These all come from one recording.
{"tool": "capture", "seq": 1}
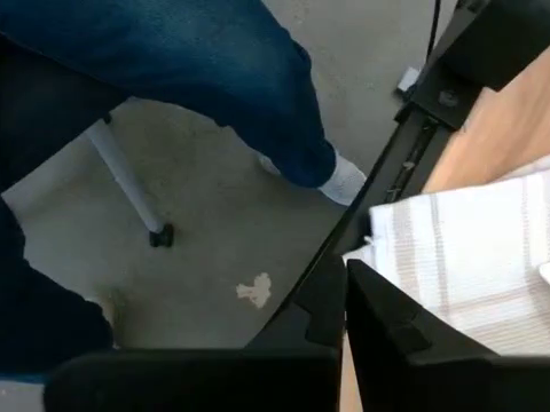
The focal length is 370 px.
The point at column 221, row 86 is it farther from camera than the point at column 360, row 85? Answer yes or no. No.
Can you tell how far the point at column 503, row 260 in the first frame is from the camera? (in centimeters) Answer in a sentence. From where the picture was taken, the point at column 503, row 260 in the first frame is about 14.6 centimetres away.
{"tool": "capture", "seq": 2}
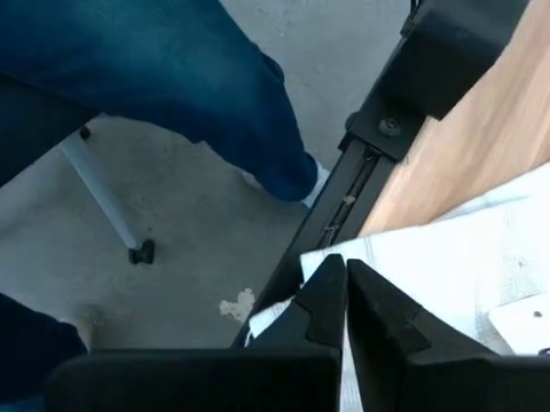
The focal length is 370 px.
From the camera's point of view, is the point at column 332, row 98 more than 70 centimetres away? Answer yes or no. Yes.
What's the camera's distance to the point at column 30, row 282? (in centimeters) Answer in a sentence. The camera sees the point at column 30, row 282 at a depth of 93.9 centimetres.
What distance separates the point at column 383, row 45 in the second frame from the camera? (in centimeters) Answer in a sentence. From the lens, the point at column 383, row 45 in the second frame is about 102.5 centimetres away.
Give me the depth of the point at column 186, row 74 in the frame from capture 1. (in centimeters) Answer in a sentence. Relative to the camera, the point at column 186, row 74 in the frame from capture 1 sits at a depth of 43.5 centimetres.
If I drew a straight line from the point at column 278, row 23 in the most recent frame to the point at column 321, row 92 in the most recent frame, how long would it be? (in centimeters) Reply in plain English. Straight-line distance, the point at column 278, row 23 in the most recent frame to the point at column 321, row 92 in the most recent frame: 23.7 centimetres.
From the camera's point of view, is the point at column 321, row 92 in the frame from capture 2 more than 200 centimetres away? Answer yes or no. No.
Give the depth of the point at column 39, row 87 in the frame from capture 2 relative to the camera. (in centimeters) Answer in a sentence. From where the picture was taken, the point at column 39, row 87 in the frame from capture 2 is about 45.6 centimetres away.
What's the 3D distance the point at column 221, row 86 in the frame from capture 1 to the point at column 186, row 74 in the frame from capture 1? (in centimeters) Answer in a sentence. The segment joining the point at column 221, row 86 in the frame from capture 1 and the point at column 186, row 74 in the frame from capture 1 has a length of 4.1 centimetres.
